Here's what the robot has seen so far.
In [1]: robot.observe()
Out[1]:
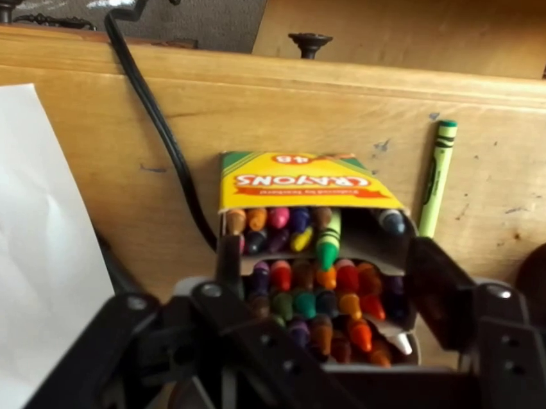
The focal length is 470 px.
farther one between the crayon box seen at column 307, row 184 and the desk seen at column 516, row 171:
The desk.
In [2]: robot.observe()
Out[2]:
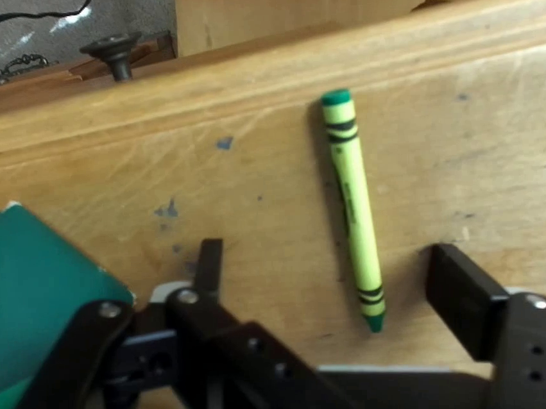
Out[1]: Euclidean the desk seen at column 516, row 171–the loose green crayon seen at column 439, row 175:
49 mm.
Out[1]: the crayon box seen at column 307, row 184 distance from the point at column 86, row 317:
160 mm.
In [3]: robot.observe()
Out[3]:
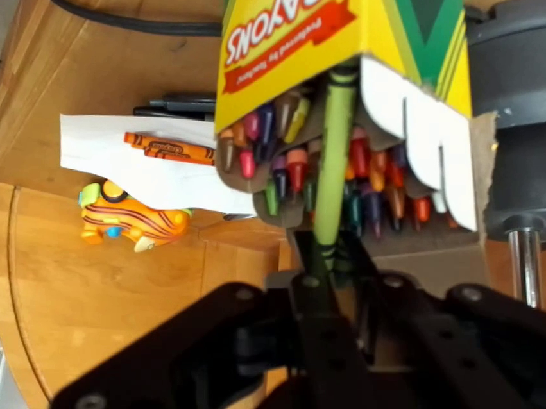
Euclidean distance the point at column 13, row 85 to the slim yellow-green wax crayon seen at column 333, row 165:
323 mm.
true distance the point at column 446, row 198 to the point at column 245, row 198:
358 mm.
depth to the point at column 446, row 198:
148 mm.
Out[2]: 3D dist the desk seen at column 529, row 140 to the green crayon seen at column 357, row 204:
54 mm.
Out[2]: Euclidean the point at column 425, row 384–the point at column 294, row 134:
82 mm.
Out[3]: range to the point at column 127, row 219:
488 mm.
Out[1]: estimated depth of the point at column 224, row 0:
928 mm.
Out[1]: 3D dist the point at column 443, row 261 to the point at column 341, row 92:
137 mm.
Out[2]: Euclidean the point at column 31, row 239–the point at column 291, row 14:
393 mm.
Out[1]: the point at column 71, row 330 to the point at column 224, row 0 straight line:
809 mm.
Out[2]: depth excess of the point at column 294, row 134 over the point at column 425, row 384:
55 mm.
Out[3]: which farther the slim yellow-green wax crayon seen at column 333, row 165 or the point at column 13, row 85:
The point at column 13, row 85.
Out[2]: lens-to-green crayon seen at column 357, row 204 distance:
154 mm.
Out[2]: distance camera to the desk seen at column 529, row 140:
149 mm.
